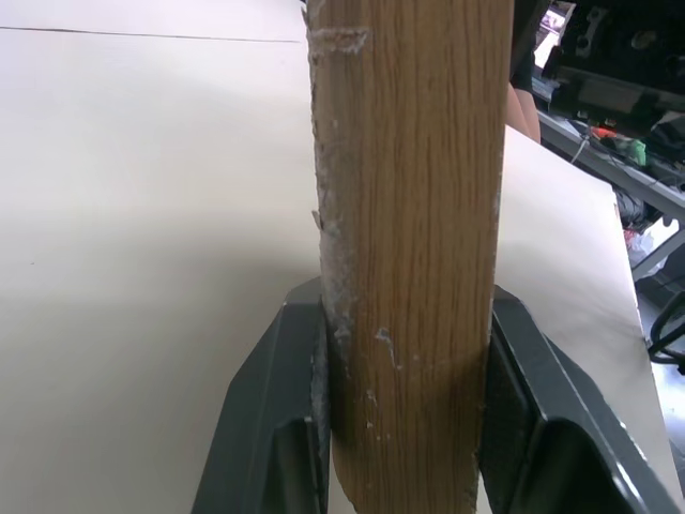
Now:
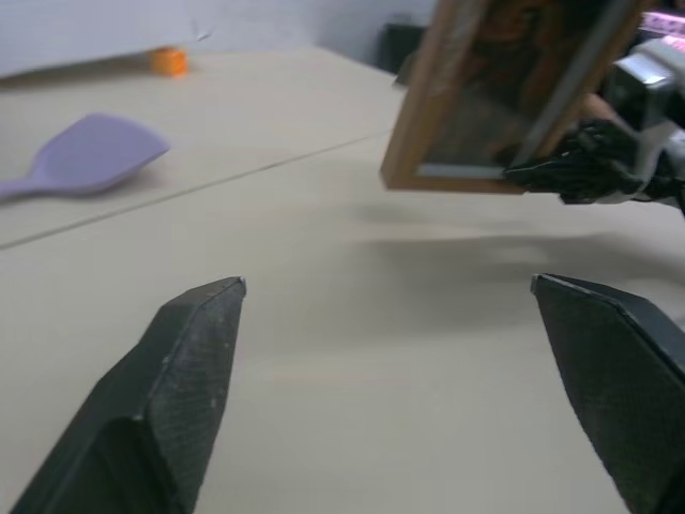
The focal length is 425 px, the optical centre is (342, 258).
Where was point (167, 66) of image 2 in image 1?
out of view
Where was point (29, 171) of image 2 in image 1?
out of view
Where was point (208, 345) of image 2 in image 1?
on the gripper
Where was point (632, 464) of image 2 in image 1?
on the gripper
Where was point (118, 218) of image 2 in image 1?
out of view
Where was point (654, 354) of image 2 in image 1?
on the gripper
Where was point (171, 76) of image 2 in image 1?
out of view
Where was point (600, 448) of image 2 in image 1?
on the gripper
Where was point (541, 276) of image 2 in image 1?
on the gripper
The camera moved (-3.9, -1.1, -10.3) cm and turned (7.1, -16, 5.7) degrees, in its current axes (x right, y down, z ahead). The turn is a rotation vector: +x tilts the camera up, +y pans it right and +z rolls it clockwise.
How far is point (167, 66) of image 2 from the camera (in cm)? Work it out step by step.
In image 1: out of view, so can't triangulate
Depth ≈ 58.9 cm
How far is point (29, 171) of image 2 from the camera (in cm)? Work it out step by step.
In image 1: out of view, so can't triangulate
Depth ≈ 32.3 cm
